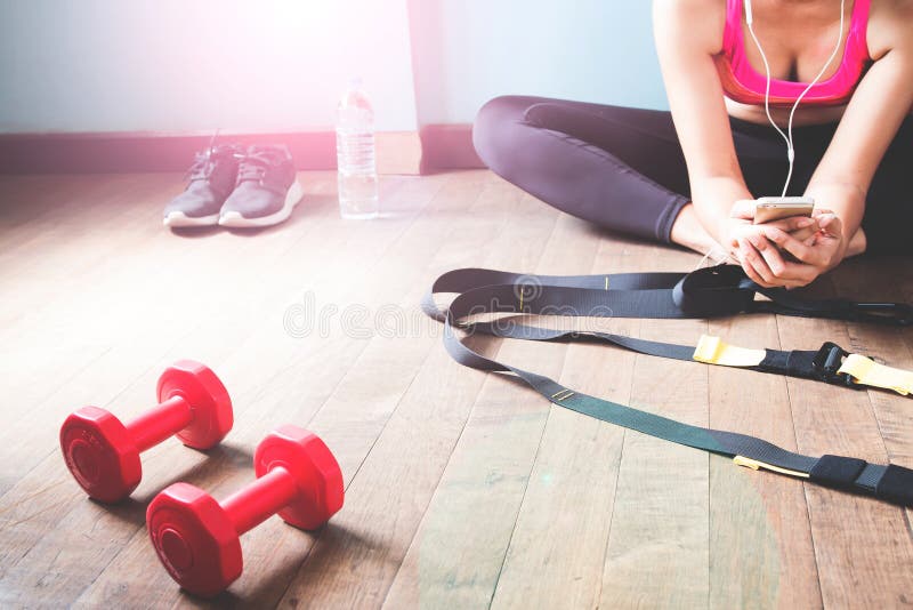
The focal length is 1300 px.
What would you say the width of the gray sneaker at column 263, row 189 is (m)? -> 0.10 m
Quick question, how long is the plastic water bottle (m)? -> 0.22 m
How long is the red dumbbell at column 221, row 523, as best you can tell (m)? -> 0.18 m
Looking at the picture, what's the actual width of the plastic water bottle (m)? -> 0.06 m
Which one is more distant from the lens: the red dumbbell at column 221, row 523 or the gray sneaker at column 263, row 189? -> The gray sneaker
